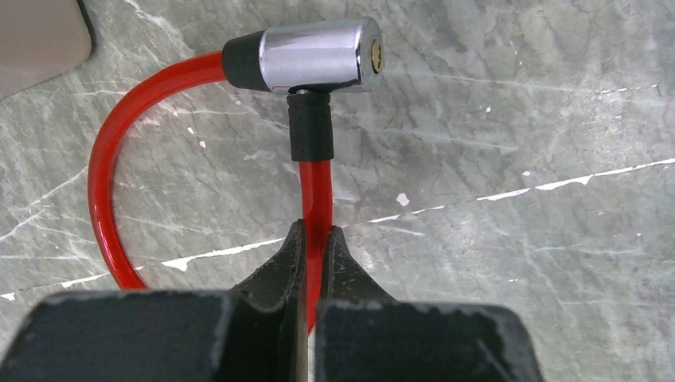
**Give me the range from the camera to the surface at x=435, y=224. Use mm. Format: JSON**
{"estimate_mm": 185}

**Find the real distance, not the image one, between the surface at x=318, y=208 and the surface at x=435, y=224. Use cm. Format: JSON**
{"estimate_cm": 7.7}

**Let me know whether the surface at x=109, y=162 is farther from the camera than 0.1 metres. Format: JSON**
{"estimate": true}

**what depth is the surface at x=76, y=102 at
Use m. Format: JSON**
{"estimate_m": 0.219}

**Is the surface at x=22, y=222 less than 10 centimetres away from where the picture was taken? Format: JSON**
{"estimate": false}

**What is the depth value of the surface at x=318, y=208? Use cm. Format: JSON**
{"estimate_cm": 13.8}

